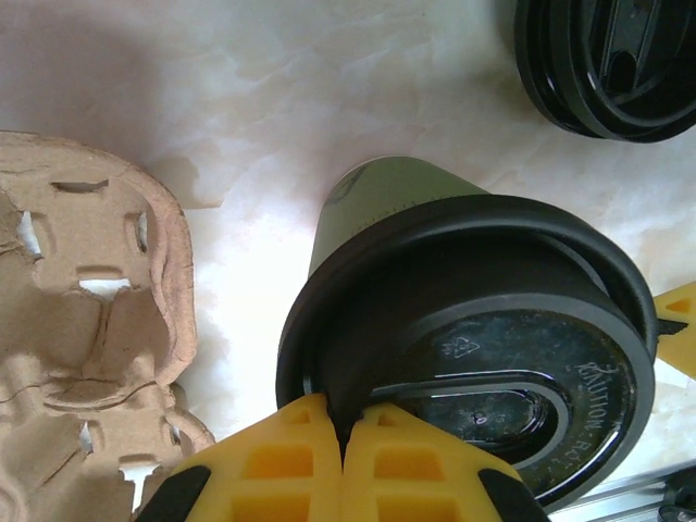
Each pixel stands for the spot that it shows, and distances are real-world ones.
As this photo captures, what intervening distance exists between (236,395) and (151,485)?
0.233ft

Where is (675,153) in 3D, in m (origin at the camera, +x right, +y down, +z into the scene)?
(0.160, -0.053, 0.202)

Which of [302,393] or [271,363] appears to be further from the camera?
[271,363]

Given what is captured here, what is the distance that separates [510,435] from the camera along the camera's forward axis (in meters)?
0.102

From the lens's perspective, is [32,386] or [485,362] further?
[32,386]

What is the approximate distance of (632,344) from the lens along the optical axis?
0.082 meters

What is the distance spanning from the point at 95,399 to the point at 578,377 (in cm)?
16.9

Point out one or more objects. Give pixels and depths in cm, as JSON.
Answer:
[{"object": "black lid", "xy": [489, 326], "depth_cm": 8.1}]

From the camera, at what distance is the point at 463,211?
0.266ft

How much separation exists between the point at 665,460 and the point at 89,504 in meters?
0.371

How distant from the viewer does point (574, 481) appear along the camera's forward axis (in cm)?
10.5

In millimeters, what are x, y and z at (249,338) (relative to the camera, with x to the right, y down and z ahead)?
(-46, 37, 217)

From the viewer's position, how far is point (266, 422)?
7.9 cm

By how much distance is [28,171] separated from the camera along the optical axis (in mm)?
128

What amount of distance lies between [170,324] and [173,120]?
0.265 ft

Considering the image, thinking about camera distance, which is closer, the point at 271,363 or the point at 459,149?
the point at 459,149

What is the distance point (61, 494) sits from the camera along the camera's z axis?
21.3cm

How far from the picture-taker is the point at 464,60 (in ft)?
0.568
